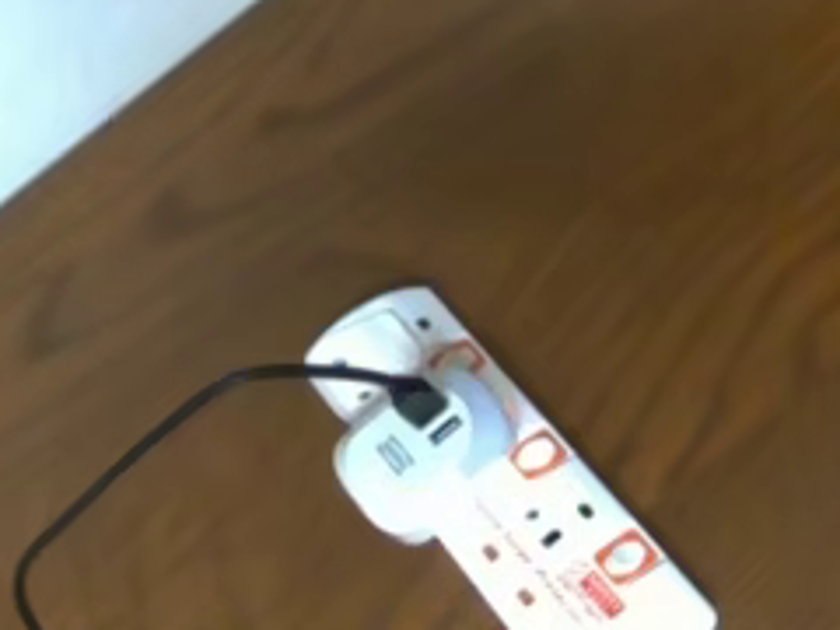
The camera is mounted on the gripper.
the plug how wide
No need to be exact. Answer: 2 in
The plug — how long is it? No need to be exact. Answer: 3 in
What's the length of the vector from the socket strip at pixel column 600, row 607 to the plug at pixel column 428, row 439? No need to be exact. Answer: 4 in
